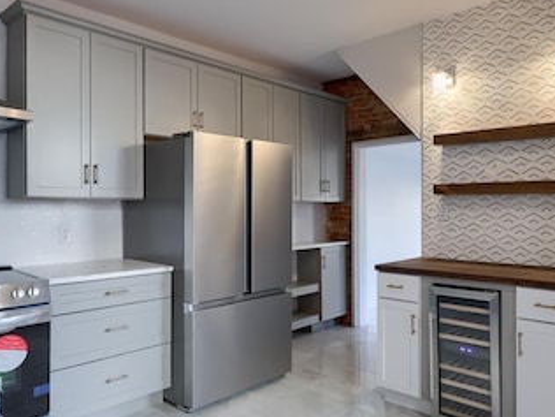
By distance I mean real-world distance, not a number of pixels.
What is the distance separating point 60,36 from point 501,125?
2.92m

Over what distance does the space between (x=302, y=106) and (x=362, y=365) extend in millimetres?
2505

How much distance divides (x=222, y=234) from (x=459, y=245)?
1.71m

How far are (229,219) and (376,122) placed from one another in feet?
7.90

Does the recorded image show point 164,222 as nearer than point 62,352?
No

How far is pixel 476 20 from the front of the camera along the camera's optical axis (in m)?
3.37

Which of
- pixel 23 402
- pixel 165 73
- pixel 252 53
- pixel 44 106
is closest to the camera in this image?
pixel 23 402

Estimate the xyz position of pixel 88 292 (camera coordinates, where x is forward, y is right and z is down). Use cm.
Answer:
(278, -110, 50)

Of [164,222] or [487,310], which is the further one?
[164,222]

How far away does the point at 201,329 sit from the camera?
307 centimetres

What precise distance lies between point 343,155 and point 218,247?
248cm

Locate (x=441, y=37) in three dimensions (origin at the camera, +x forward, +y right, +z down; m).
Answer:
(3.55, 1.22, -1.25)

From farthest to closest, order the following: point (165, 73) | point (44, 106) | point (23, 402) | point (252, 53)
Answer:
1. point (252, 53)
2. point (165, 73)
3. point (44, 106)
4. point (23, 402)

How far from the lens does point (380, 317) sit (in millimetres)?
3090

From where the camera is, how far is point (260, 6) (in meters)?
3.41

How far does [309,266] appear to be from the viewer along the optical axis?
501 cm

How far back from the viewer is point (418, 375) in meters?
2.90

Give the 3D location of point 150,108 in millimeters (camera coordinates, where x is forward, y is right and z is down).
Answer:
(3466, -909, -710)

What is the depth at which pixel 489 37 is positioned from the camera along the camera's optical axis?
3303 millimetres

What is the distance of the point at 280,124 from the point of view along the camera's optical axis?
4.50m

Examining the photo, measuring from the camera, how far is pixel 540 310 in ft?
8.01

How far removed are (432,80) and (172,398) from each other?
2939mm
